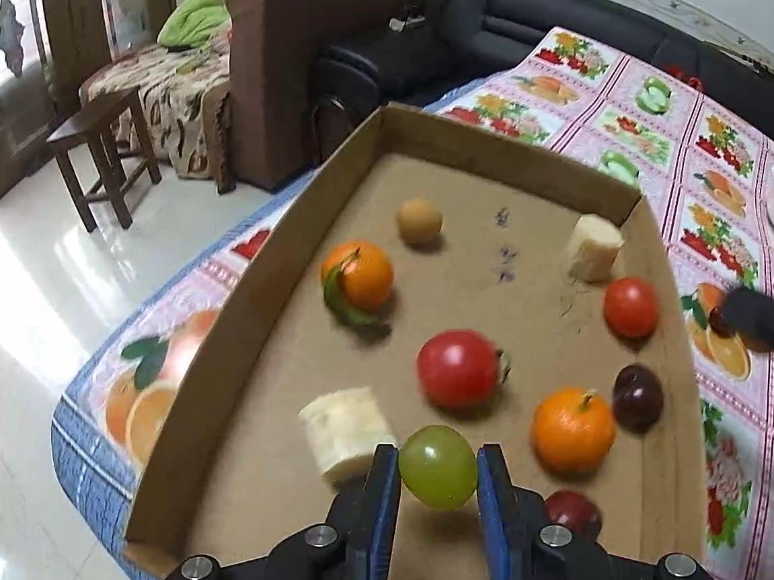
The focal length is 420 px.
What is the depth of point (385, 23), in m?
1.194
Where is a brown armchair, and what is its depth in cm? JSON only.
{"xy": [323, 44], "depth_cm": 105.5}
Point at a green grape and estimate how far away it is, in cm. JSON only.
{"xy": [438, 466], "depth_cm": 11.5}
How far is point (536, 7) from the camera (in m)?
1.087
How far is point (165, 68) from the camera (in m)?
1.272
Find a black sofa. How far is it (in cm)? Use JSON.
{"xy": [525, 11], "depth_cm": 110.9}
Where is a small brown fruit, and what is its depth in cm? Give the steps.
Pixel: (419, 220)
Opposite edges: (419, 199), (419, 249)
Span in the image = 249 - 199 = 50 px
Actual span ≈ 2.8 cm
Depth = focal length * actual span / span in the image = 420 * 2.8 / 50 = 23.5 cm
